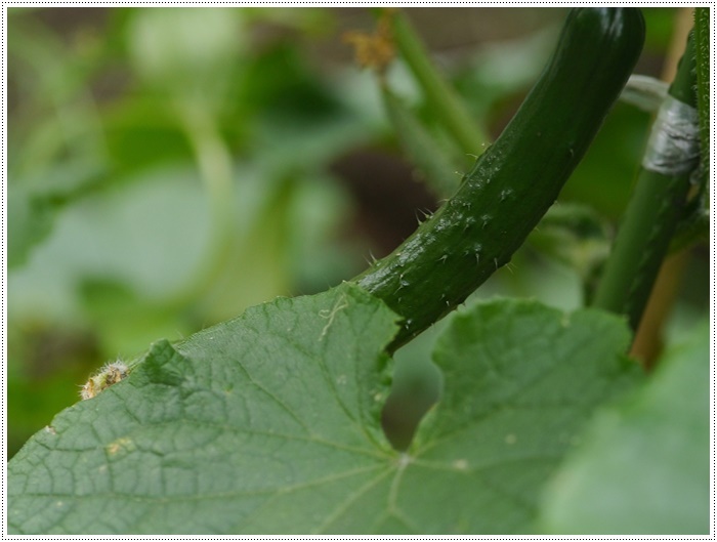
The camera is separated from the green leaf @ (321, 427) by 42.3 cm.
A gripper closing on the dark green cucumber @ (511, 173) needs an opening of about 2.6 cm.
